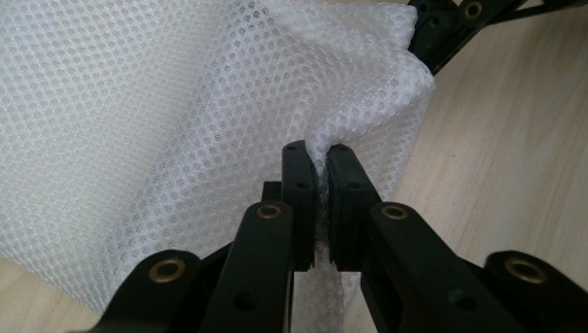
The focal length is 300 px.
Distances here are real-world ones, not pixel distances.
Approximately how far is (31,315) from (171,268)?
12.1cm

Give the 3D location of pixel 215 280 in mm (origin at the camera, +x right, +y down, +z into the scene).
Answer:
(-18, 26, 69)

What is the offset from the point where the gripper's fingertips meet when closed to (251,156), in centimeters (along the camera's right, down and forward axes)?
(-2.7, -0.6, 1.2)

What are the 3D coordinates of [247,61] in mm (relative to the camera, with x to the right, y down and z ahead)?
(-19, -42, 122)

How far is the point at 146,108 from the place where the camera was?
14.3 cm

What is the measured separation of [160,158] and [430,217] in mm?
124

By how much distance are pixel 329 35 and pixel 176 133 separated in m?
0.08

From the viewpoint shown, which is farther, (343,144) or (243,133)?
(243,133)

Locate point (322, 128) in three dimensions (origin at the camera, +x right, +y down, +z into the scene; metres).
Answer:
(0.009, -0.013, 0.100)

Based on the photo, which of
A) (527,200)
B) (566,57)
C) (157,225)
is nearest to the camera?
(157,225)

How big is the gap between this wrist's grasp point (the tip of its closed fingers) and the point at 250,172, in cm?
3.1

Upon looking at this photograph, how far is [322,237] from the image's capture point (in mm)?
93

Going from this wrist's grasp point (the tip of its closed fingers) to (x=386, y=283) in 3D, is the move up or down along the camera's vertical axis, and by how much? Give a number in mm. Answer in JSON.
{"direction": "down", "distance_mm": 26}

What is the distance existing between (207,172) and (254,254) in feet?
0.22

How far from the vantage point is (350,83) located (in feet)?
0.34

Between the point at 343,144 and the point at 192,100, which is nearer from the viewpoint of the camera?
the point at 343,144

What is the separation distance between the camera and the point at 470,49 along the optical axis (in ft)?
0.53

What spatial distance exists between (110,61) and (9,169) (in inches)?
2.56

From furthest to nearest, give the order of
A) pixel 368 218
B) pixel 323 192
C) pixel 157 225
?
pixel 157 225
pixel 323 192
pixel 368 218

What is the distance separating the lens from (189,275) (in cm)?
5.8

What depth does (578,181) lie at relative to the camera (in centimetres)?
14.2

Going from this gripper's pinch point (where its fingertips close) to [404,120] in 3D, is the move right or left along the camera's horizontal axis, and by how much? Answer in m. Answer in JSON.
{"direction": "right", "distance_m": 0.030}

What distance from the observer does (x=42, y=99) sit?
138 mm

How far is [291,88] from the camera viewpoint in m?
0.12

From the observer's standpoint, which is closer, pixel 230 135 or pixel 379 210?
pixel 379 210

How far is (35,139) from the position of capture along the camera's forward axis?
137 mm
